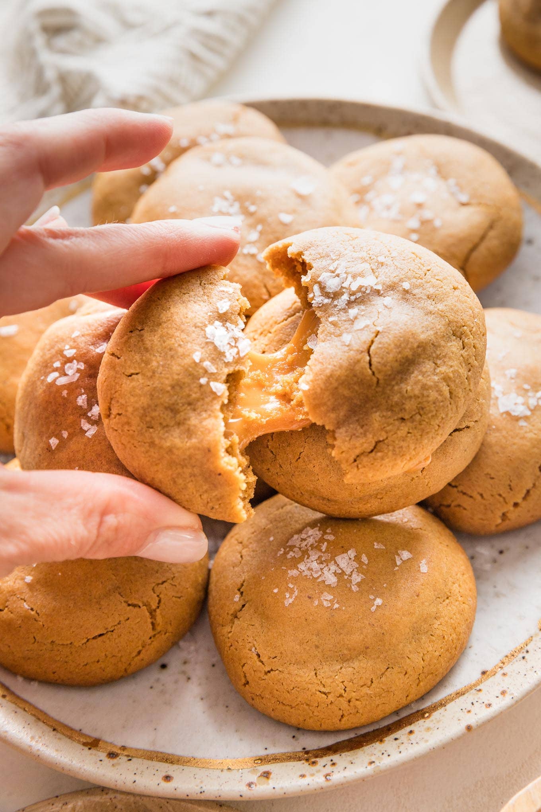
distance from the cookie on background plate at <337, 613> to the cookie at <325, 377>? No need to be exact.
roughly 68 mm
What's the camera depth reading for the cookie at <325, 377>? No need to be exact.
roughly 216 mm
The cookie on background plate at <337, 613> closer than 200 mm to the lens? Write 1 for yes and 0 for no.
0
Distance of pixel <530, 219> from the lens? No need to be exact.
roughly 340 mm
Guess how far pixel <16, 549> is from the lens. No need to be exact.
roughly 211 mm
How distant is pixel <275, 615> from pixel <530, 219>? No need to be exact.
roughly 174 mm
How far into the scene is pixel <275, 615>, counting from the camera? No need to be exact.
roughly 253 mm
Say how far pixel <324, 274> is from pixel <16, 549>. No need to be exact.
roughly 92 mm
